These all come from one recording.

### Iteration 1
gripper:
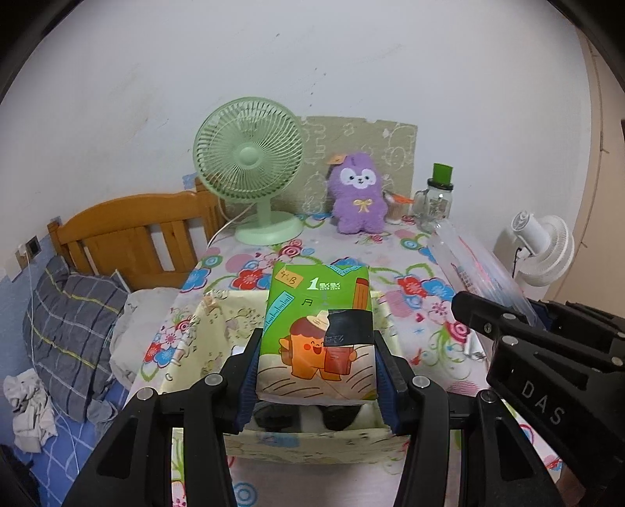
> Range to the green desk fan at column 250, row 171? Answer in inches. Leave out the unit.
15.8

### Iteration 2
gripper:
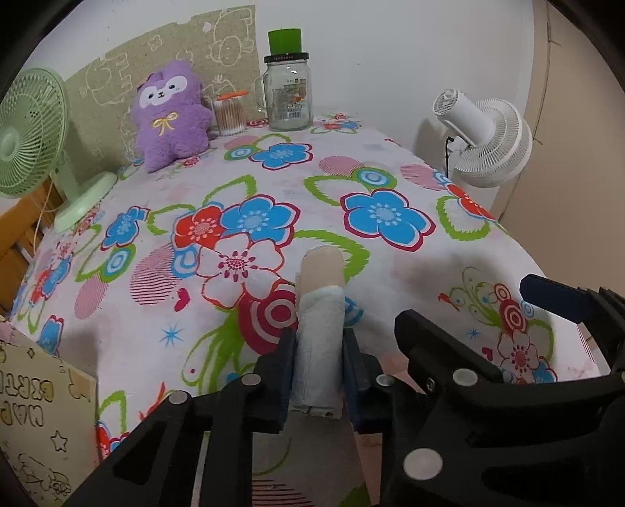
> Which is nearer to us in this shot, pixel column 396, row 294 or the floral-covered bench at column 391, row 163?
pixel column 396, row 294
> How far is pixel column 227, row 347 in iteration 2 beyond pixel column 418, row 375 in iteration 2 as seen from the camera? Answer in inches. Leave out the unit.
2.5
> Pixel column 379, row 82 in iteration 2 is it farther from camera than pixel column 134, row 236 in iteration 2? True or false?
True
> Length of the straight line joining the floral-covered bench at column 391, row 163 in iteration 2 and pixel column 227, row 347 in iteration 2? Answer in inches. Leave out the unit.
10.4
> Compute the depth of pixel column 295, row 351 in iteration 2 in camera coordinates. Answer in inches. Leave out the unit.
4.1
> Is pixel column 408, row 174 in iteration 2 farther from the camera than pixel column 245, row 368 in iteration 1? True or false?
True
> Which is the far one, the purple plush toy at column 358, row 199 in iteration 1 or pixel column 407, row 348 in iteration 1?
purple plush toy at column 358, row 199 in iteration 1
